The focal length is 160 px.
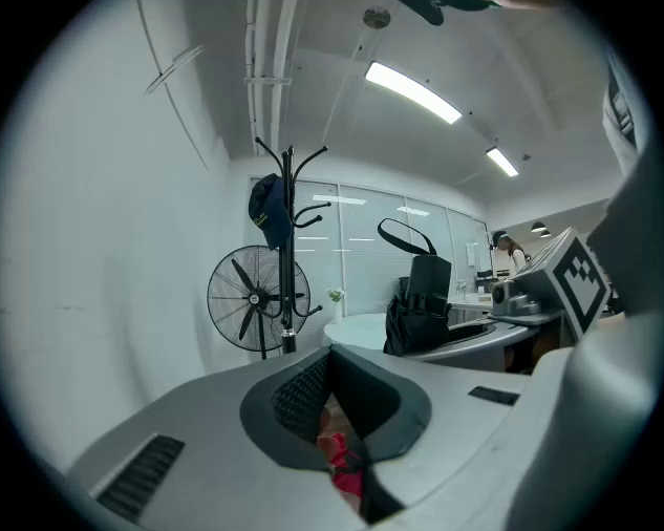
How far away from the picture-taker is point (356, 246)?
6.454 ft

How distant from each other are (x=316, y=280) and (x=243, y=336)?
3.098ft

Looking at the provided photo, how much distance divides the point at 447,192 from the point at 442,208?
1.949 feet

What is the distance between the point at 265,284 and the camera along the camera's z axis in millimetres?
1137

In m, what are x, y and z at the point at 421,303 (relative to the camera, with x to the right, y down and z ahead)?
(0.073, 0.032, 0.118)

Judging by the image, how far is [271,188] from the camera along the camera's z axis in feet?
1.65

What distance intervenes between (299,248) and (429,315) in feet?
5.64

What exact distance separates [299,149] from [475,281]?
417.6 cm

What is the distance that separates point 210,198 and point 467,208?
4.84 meters

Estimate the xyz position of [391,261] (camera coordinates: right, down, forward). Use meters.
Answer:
(0.821, -0.050, 2.094)

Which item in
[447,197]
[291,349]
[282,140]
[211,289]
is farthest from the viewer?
[447,197]

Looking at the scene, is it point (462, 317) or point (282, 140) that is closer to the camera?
point (282, 140)

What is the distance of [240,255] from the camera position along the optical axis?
3.605ft

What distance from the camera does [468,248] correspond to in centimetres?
279.8

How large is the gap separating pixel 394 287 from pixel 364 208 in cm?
115.7

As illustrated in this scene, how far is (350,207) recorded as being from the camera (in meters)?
2.02

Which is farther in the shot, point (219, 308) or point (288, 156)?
point (219, 308)

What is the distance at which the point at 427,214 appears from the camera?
8.111 ft

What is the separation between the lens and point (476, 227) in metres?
3.07

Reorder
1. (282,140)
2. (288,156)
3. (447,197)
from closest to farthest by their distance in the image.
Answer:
1. (288,156)
2. (282,140)
3. (447,197)

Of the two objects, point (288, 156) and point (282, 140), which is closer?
point (288, 156)

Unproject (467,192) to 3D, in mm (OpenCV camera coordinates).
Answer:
(3526, -1904, 3167)

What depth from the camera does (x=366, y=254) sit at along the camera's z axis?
199.4 centimetres
